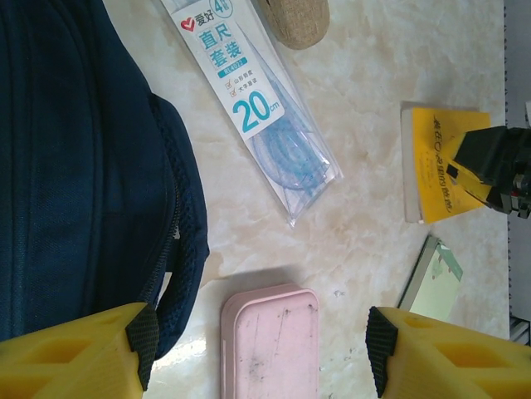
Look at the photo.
1. If the gripper needs to retreat from the yellow book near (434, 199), does it go left or right from the camera's viewpoint?
left
2. A puck slides from the yellow book horizontally toward the left border of the image. Will it go over the image's central vertical line?
yes
